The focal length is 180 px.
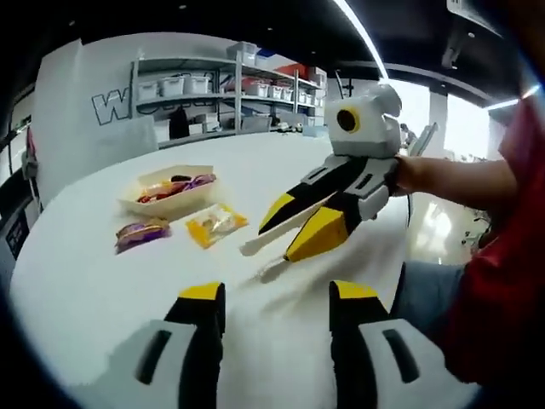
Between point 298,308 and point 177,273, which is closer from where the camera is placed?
point 298,308

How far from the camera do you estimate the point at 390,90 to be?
0.418 feet

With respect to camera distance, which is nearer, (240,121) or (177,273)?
(177,273)

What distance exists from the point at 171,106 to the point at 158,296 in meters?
2.845

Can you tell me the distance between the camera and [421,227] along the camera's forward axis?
5.304 feet

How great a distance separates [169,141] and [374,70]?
5.505 metres

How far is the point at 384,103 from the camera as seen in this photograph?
13.0 centimetres

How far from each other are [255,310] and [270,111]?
3.791m

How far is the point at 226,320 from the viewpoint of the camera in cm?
11.7

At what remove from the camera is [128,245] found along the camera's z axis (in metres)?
0.178

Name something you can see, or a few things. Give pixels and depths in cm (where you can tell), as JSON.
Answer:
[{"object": "bright window", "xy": [464, 128]}, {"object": "shelves", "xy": [221, 94], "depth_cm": 204.8}, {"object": "white worktop", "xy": [102, 281]}]

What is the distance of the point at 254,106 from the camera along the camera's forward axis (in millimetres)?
3002

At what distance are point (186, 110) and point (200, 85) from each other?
1.981 feet

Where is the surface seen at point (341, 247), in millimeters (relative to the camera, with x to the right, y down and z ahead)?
(78, 50, 200)

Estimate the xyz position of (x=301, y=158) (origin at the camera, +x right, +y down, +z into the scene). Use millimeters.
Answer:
(87, -156, 595)

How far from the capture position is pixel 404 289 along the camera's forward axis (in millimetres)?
215

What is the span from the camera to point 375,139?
0.143 meters
